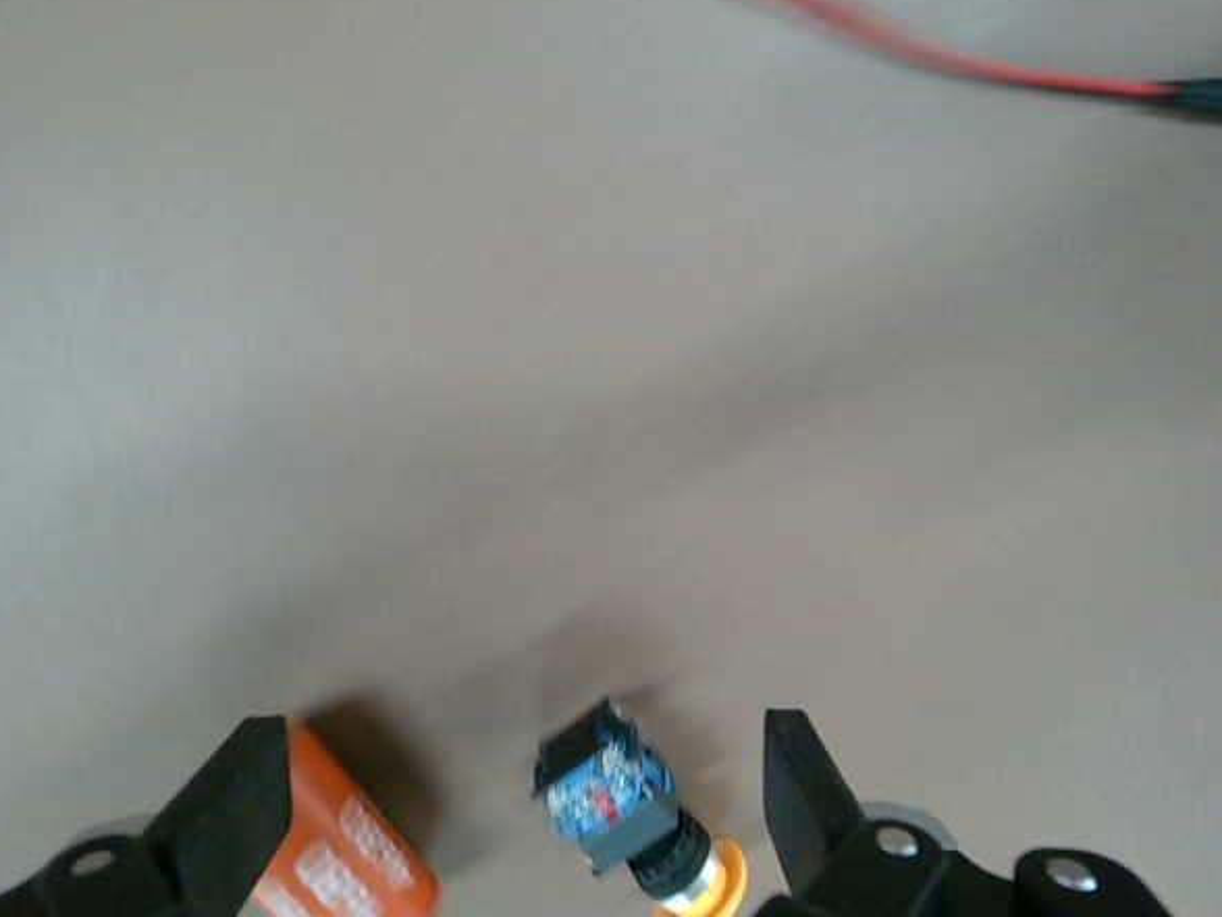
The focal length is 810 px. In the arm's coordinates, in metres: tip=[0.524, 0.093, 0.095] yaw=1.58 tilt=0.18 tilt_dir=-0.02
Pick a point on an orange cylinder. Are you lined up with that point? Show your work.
Orange cylinder: at (341, 863)
Going straight down, the gripper lands at: (551, 530)
Gap right in the image: about -0.070 m
Gap up in the image: about -0.098 m
Image right, in the arm's axes = (cos(yaw), sin(yaw)) = (cos(1.58), sin(1.58)) = (-0.009, 1.000)
Image up, in the arm's axes = (-sin(yaw), cos(yaw)) = (-1.000, -0.009)
Move = gap right * image right + gap up * image up = -0.070 * (-0.009, 1.000) + (-0.098) * (-1.000, -0.009) = (0.099, -0.069) m
Goal = tip + move = (0.524, 0.093) + (0.099, -0.069) = (0.623, 0.024) m
Length of the move = sqrt(0.099^2 + (-0.069)^2) = 0.121 m
Lined up (within 0.02 m)? 0.121 >= 0.02, so no
